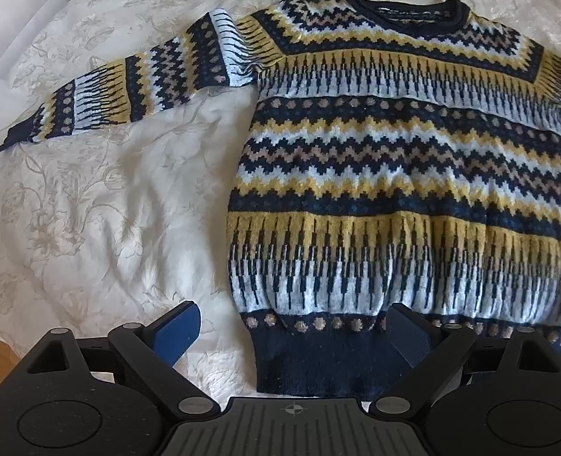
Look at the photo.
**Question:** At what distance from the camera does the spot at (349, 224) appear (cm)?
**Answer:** 28.1 cm.

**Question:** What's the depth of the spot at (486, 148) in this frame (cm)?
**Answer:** 28.8 cm.

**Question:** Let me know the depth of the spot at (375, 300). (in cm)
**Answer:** 25.7 cm.

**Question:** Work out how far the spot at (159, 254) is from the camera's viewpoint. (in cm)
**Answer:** 30.0 cm.

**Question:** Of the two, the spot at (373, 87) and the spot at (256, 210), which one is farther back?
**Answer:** The spot at (373, 87).

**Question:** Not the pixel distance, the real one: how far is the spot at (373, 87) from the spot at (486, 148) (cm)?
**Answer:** 13.6 cm.

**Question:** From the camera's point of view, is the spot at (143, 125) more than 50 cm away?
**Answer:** No.

